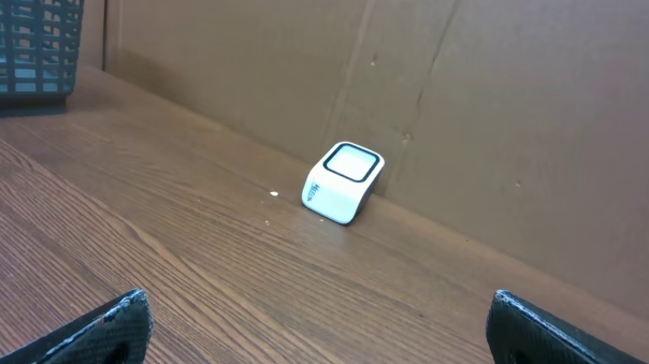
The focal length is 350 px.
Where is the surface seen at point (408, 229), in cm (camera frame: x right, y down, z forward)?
(13.7, 7.7, 57.2)

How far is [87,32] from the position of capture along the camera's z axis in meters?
0.918

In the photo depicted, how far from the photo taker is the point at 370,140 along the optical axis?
2.134 ft

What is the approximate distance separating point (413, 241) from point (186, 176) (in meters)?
0.362

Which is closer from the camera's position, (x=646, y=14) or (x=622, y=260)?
(x=646, y=14)

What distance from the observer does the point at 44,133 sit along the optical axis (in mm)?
530

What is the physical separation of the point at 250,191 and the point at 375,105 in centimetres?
27.2

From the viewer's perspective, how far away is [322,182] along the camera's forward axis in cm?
51.8

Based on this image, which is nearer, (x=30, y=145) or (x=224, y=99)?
(x=30, y=145)

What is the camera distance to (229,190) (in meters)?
0.527

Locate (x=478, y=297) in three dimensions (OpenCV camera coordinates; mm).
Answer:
(198, 149, 451)

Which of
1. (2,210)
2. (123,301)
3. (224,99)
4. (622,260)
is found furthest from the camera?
(224,99)

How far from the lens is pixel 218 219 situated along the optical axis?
452 millimetres

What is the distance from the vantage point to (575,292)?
1.750 feet

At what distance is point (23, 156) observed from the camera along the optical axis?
1.508 ft

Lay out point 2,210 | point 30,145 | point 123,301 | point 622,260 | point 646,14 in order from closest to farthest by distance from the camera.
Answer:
point 123,301
point 2,210
point 646,14
point 30,145
point 622,260

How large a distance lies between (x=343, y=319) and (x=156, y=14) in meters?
0.829

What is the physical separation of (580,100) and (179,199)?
57.8cm

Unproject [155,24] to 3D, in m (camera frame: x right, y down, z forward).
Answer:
(-0.408, -0.381, 0.825)

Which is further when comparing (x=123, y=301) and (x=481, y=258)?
(x=481, y=258)

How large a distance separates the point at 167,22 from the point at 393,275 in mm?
768

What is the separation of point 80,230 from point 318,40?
49.5cm

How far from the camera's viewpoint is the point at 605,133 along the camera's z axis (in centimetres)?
49.4
